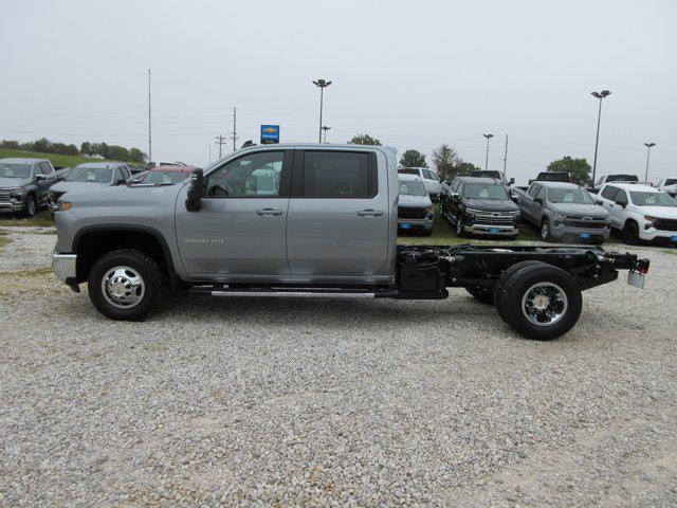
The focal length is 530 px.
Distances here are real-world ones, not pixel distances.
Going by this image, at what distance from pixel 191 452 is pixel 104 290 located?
320cm

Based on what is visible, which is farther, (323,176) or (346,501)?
(323,176)

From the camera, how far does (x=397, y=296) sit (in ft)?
19.3

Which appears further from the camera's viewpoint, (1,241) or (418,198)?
(418,198)

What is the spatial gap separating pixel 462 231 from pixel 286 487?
13.7m

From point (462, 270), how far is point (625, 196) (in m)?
13.6

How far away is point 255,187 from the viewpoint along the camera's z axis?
5.82 metres

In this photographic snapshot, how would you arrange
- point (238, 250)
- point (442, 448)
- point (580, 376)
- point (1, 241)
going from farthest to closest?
point (1, 241), point (238, 250), point (580, 376), point (442, 448)

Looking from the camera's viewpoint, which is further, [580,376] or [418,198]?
[418,198]

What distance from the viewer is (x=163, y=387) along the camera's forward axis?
4191 mm

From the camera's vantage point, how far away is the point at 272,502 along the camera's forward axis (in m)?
2.81

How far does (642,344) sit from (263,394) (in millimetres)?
4116

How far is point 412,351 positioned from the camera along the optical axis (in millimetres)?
5188

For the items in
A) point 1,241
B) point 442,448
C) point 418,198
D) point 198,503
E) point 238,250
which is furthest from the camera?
point 418,198

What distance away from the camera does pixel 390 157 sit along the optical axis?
5961 millimetres

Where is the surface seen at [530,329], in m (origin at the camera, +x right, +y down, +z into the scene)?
(2.02, 0.79, 5.59)

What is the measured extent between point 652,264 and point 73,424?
40.3 ft

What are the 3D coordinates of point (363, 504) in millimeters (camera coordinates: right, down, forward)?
(131, 1323, 2814)

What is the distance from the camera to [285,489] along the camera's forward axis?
9.55ft

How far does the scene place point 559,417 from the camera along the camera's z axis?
3871 millimetres

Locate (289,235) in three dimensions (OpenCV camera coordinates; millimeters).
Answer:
(-528, -199, 5711)

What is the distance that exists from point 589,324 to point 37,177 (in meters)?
17.3

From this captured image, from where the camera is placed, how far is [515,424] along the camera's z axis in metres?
3.73
